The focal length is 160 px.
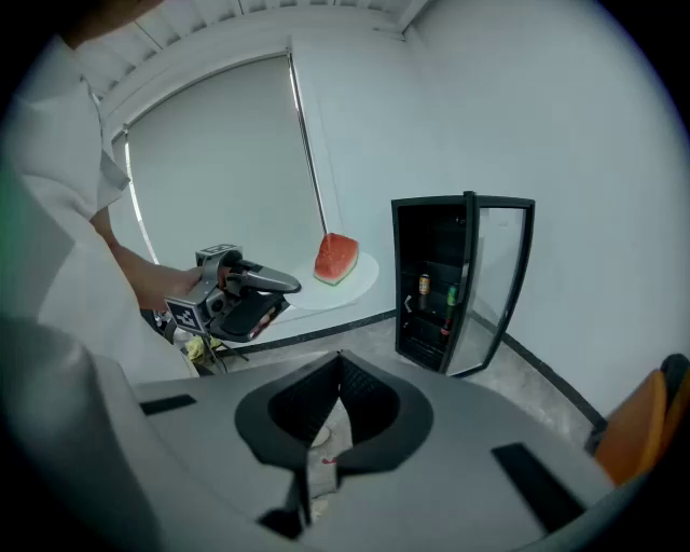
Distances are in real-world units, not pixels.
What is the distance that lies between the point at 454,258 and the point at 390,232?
53.9cm

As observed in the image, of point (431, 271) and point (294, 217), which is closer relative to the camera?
point (431, 271)

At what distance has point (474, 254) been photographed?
0.50 metres

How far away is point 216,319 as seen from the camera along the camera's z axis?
0.17m

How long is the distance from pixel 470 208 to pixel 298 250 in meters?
1.12

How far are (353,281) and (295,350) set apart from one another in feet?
4.65

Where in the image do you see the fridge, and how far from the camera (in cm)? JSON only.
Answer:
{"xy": [439, 283], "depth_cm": 93.9}

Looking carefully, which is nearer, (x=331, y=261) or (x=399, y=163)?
(x=331, y=261)

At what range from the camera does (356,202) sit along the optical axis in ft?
3.60

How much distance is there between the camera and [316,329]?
1416 millimetres

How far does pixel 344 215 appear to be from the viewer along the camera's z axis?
3.656 ft

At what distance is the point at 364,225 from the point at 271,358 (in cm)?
141.0

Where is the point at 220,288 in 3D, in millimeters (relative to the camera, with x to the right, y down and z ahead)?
(-165, 19, 185)

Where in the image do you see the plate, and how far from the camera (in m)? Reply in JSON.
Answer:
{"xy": [355, 283], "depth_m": 0.212}

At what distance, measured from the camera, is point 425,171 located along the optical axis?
43.03 inches

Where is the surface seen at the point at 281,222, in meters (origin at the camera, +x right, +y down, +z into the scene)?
(-0.468, -0.380, 1.129)

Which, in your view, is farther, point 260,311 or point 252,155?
point 252,155

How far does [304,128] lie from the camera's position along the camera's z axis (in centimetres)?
90.2

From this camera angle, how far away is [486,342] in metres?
0.76
